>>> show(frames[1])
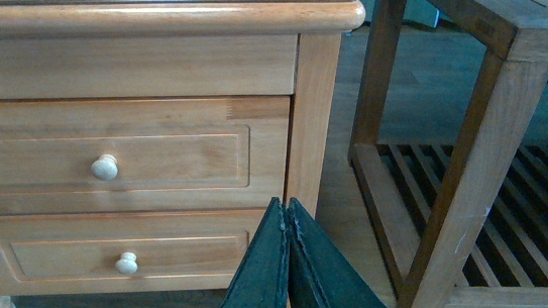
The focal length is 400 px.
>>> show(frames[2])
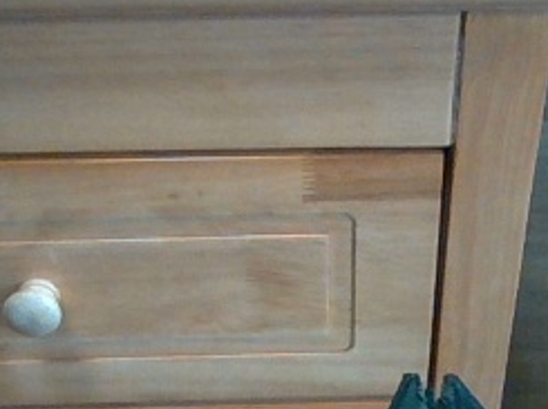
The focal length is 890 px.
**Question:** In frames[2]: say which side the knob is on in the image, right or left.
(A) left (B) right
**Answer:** A

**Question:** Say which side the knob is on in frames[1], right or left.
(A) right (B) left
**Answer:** B

